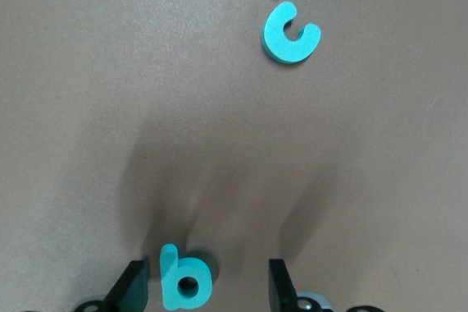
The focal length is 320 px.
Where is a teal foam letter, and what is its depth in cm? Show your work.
Position in the image: (174, 269)
Opposite edges: (161, 277), (211, 275)
Span in pixels = sqrt((211 - 161)^2 + (277 - 275)^2) = 50 px
True span ≈ 2.4 cm
Depth = focal length * true span / span in pixels = 320 * 2.4 / 50 = 15.4 cm
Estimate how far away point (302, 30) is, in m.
0.145
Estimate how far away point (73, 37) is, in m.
0.138
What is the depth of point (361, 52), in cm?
15.1
